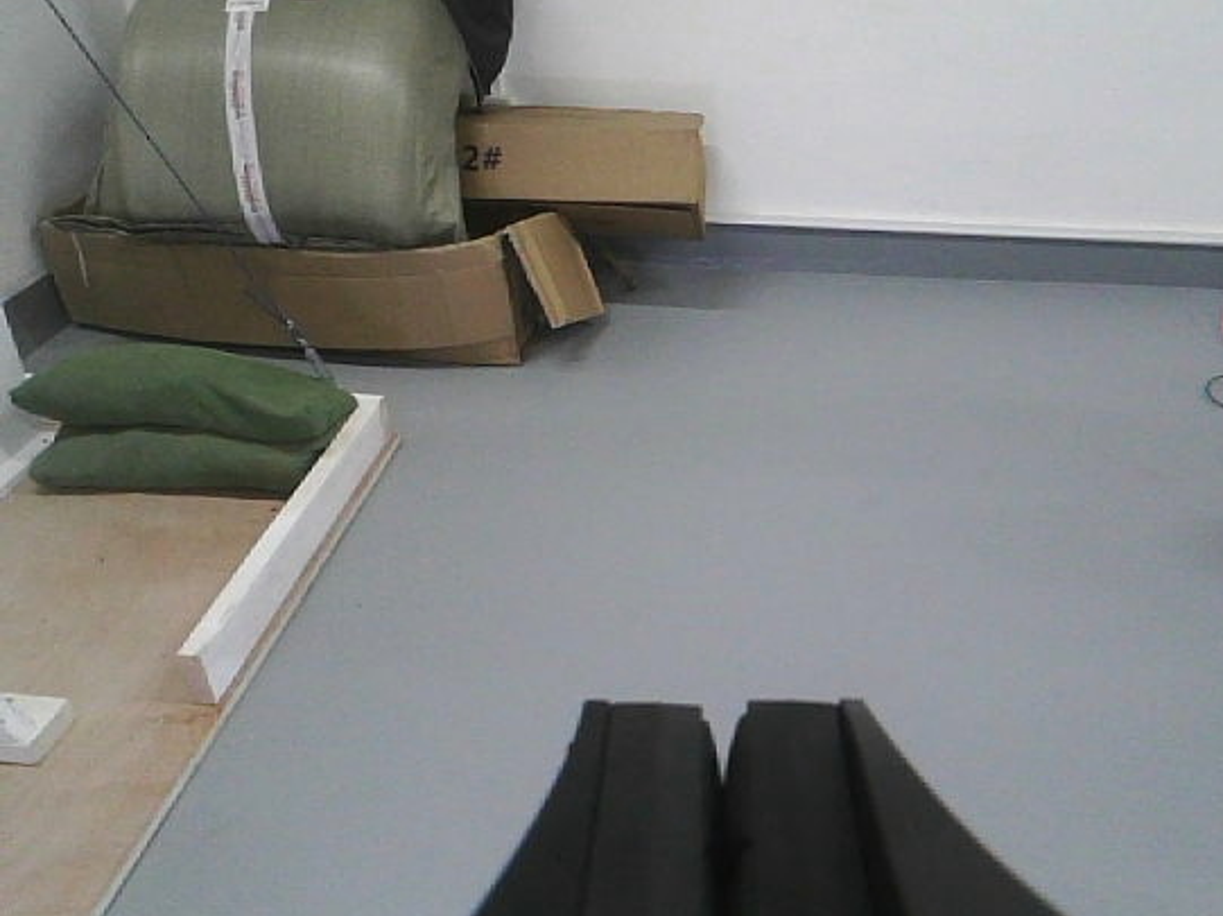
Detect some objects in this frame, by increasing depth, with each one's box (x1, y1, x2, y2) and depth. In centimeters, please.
green fabric cushion: [11, 342, 355, 443], 169.7 cm
green fabric cushion: [29, 427, 321, 495], 173.0 cm
cardboard box: [41, 215, 604, 364], 209.4 cm
cardboard box: [459, 106, 705, 237], 223.0 cm

